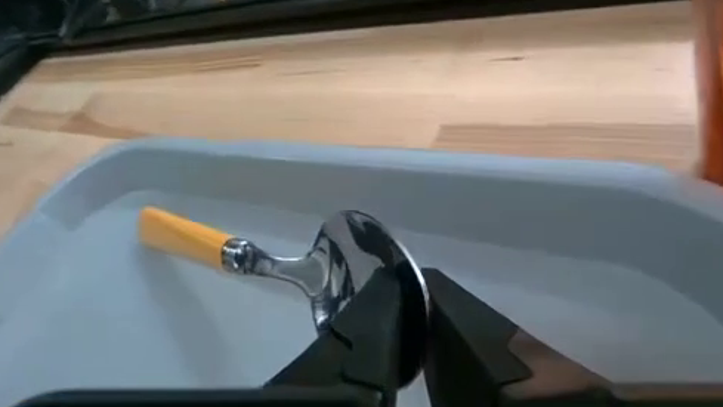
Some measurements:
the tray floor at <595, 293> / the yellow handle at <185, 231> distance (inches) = 6.2
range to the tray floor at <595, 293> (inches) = 5.2
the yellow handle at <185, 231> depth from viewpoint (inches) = 8.1
